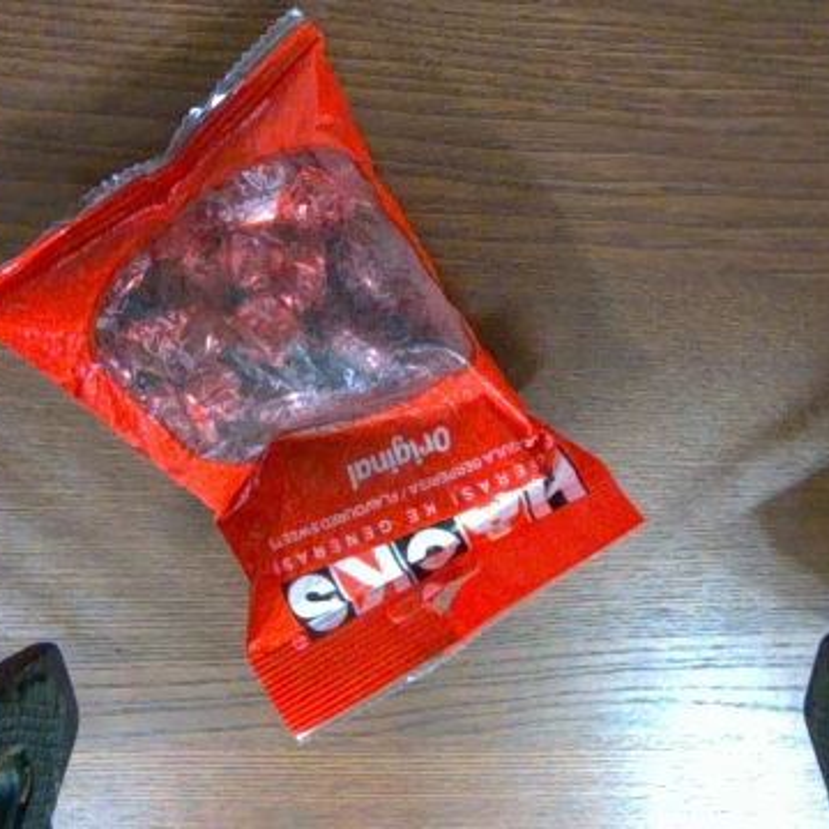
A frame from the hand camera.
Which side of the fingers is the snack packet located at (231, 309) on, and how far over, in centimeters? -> left by 5.2 centimeters
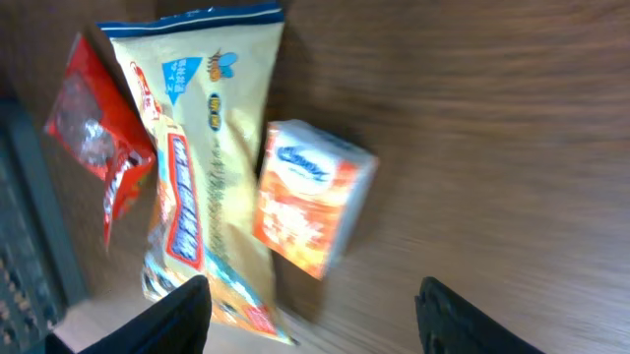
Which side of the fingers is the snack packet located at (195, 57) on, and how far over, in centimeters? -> left by 6.5 centimeters
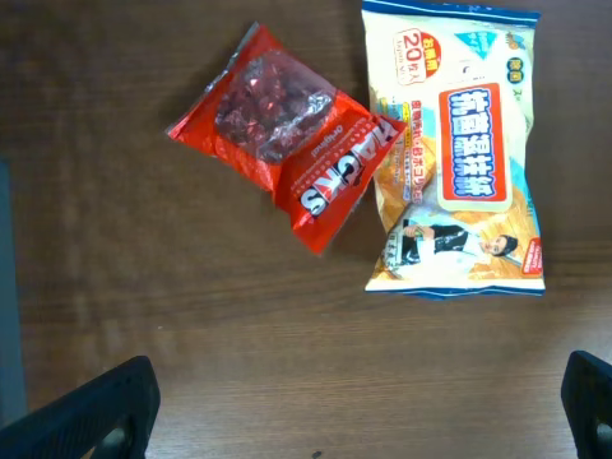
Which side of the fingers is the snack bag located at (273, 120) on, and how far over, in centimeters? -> left by 6.4 centimeters
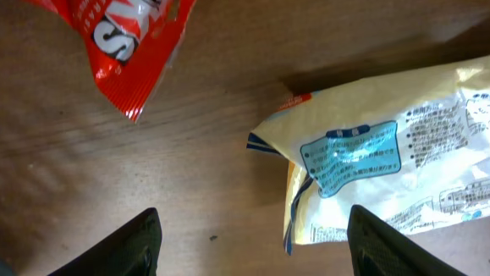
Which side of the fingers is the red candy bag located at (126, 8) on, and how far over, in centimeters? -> left by 5.4 centimeters
